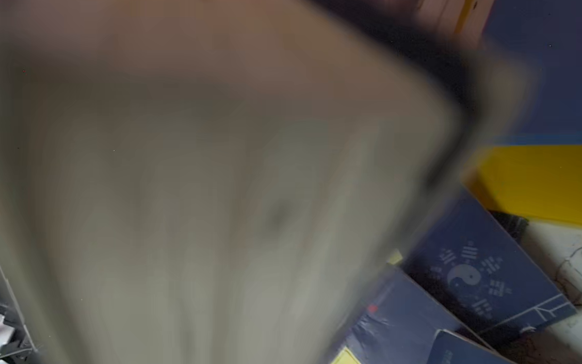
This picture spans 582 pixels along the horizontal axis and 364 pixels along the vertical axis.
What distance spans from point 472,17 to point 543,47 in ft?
0.155

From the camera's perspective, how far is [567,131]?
18.9cm

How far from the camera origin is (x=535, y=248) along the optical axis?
1.077 feet

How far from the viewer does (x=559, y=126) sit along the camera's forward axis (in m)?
0.192

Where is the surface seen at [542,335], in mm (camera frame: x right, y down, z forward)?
(170, 101, 301)

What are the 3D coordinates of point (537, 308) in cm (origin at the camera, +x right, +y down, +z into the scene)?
(16.3, 8.1, 29.4)

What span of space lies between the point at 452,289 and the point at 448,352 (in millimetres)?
61

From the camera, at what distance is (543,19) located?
221 millimetres

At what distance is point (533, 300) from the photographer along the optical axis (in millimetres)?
296

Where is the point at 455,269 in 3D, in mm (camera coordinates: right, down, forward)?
(130, 67, 335)

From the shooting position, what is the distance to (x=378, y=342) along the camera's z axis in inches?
13.11

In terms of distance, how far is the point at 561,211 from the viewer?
317mm

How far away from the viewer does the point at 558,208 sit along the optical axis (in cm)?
31.9

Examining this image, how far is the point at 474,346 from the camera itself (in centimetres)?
28.1
